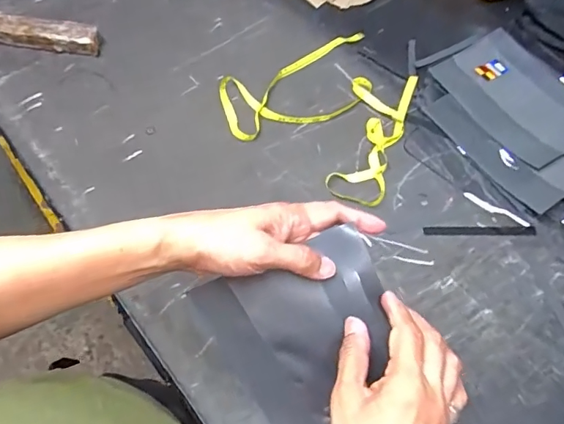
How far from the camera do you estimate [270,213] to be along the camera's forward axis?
36.5cm

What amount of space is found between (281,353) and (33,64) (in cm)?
61.8

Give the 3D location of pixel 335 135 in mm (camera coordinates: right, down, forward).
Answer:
(77, -111, 674)

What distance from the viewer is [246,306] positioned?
410 millimetres

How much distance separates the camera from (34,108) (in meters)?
0.682

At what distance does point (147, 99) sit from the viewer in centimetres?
69.7

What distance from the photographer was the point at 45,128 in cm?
66.9

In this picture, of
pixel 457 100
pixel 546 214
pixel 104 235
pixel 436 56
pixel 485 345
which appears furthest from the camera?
pixel 436 56

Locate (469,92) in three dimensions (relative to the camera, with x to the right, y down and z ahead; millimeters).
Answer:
(284, -181, 700)

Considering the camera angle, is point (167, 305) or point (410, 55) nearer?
point (167, 305)

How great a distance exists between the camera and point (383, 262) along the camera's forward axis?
573 millimetres

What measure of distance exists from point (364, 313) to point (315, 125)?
0.366m

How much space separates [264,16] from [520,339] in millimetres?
632

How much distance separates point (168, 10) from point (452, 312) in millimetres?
659

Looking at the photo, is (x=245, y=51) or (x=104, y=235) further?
(x=245, y=51)

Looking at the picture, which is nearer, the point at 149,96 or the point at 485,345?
the point at 485,345

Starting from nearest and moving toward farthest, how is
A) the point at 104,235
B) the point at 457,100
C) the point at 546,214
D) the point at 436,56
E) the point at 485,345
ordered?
the point at 104,235
the point at 485,345
the point at 546,214
the point at 457,100
the point at 436,56

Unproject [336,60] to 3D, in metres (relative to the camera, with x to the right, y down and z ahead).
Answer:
(0.089, -0.246, 0.752)

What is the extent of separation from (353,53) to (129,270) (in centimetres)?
56.5

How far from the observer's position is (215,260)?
354 millimetres

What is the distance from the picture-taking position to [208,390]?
0.490m

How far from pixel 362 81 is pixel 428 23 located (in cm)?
22.4

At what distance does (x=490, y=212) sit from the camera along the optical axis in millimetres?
607
